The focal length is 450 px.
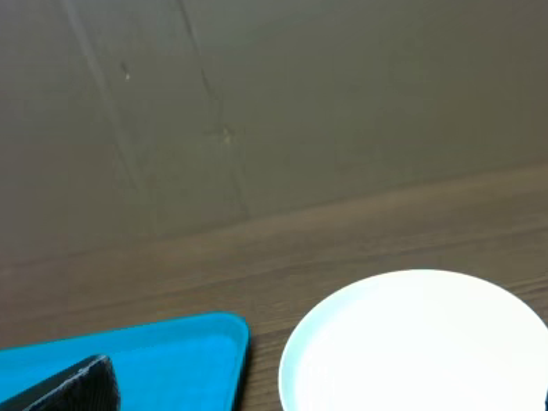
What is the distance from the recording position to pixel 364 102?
0.573 metres

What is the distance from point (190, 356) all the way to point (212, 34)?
0.380m

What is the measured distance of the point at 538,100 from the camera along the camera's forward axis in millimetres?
536

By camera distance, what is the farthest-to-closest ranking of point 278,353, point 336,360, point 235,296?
1. point 235,296
2. point 278,353
3. point 336,360

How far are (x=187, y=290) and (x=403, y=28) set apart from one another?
1.314 ft

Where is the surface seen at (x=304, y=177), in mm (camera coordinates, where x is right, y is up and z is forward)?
(44, 39, 626)

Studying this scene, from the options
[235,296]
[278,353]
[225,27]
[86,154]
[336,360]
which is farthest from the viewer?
[86,154]

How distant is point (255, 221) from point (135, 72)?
0.818 ft

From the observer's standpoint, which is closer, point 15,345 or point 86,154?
point 15,345

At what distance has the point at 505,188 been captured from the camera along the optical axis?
0.530m

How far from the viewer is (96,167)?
667 millimetres

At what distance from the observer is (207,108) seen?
2.000 feet

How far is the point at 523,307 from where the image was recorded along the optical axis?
0.301m

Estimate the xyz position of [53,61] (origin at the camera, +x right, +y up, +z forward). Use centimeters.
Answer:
(-27.9, 18.3, 61.6)

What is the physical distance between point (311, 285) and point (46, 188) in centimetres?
44.3

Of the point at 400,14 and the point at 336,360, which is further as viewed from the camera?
the point at 400,14

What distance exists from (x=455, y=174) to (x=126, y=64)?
454mm

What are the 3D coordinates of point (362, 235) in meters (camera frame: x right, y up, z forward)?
(0.107, -0.036, 0.528)

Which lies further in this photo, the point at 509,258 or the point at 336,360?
the point at 509,258

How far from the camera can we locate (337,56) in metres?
0.557

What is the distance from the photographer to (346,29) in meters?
0.542

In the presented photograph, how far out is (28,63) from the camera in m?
0.621

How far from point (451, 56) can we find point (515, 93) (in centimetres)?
9.6
